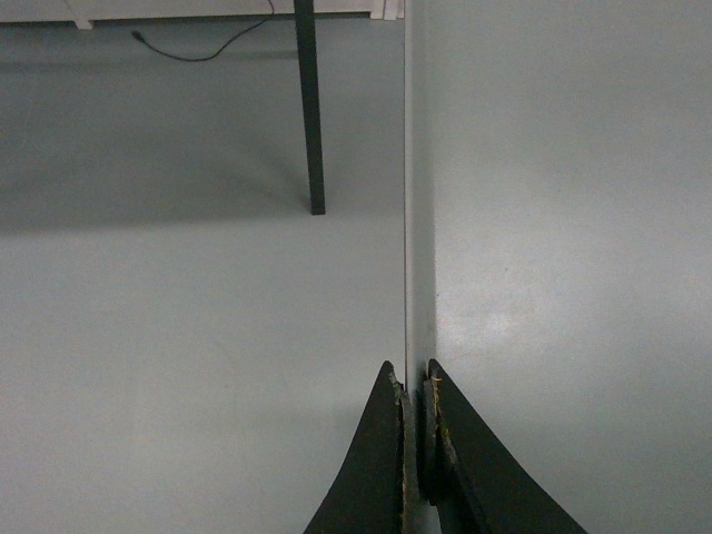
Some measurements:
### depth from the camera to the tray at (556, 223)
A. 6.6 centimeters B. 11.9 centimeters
B. 11.9 centimeters

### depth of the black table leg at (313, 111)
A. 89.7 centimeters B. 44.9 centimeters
A. 89.7 centimeters

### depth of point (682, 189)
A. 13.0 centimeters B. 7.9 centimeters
A. 13.0 centimeters

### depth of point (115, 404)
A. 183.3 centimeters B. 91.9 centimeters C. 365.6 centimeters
B. 91.9 centimeters

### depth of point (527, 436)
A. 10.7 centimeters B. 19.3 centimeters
A. 10.7 centimeters

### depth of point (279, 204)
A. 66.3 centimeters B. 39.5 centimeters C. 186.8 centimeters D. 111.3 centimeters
D. 111.3 centimeters

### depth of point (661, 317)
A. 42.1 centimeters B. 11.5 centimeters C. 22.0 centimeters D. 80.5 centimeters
B. 11.5 centimeters

